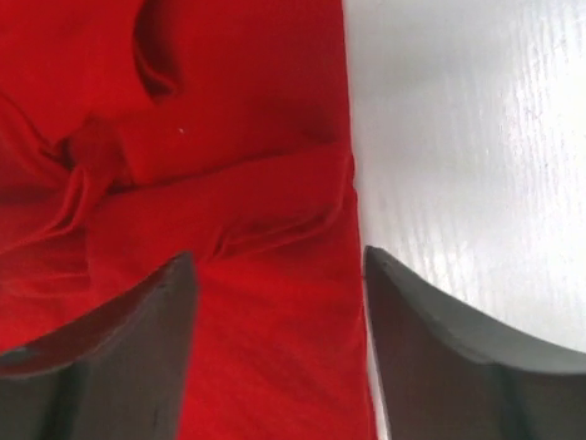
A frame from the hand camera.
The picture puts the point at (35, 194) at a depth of 237 mm.
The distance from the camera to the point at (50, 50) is 204 mm.
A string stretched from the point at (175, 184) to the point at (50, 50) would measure 80 mm.
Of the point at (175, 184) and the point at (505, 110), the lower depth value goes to the point at (505, 110).
